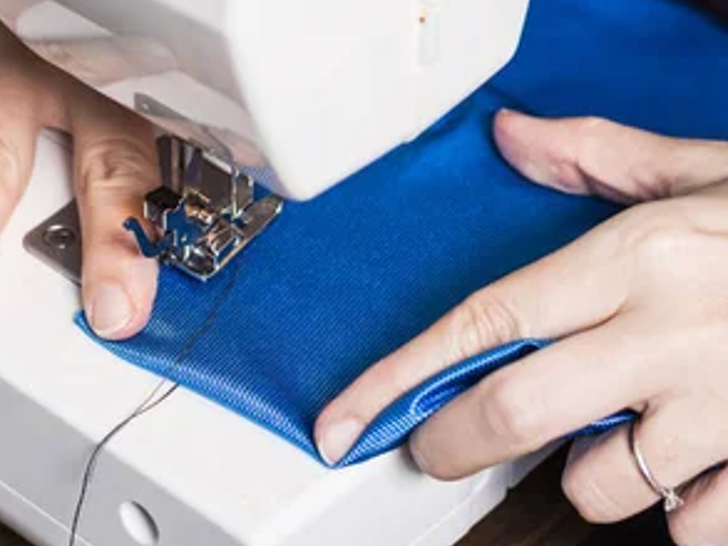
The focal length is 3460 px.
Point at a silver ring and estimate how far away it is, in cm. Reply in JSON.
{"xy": [649, 477], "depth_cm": 68.3}
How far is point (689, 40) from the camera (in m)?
0.811
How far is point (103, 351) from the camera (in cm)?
69.9
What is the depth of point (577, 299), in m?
0.678
